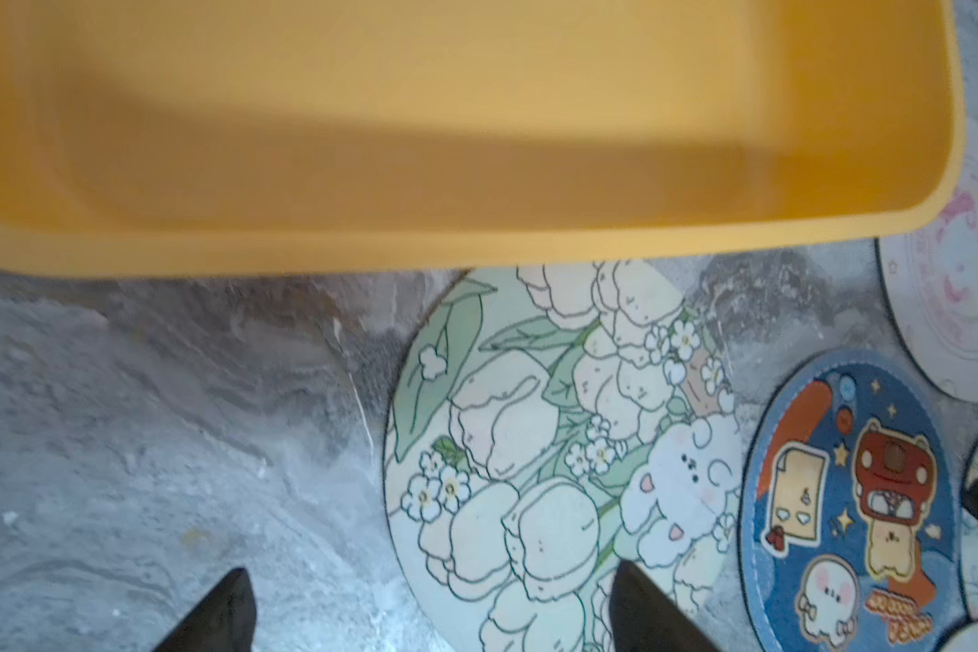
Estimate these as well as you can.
Seen from the camera, the rose coaster at pixel <564, 446> lies at a depth of 20 centimeters.
Relative to the jaws, the side-to-side position of the rose coaster at pixel <564, 446> is 6 centimeters to the right.
